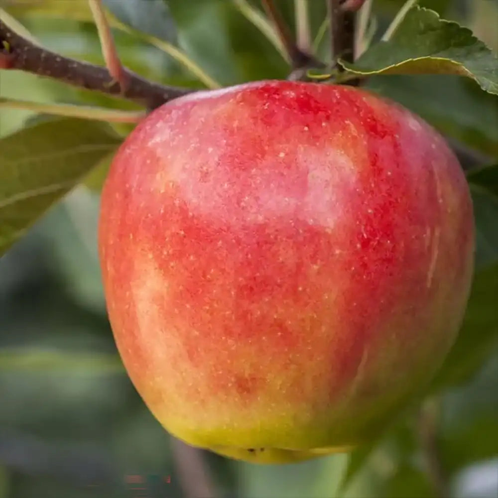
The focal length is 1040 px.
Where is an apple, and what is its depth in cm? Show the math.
Pixel: (284, 266)
Opposite edges: (194, 445), (368, 92)
Apparent span = √((368 - 194)² + (445 - 92)²) = 394 px
Physical span ≈ 7.9 cm
Distance from the camera = focal length · physical span / apparent span = 1040 · 7.9 / 394 = 20.9 cm
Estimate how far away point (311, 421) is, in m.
0.21
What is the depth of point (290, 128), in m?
0.21
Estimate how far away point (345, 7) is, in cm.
22.9
